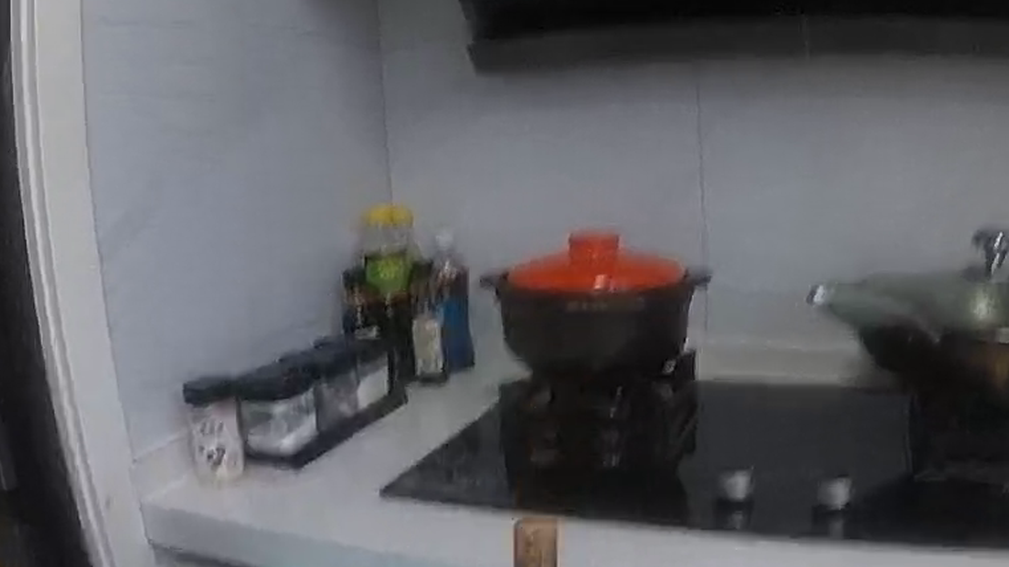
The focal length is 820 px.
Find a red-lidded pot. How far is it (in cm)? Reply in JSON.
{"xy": [592, 309], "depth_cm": 80.1}
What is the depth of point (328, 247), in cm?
108.5
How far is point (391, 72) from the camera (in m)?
1.176
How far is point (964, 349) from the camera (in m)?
0.622
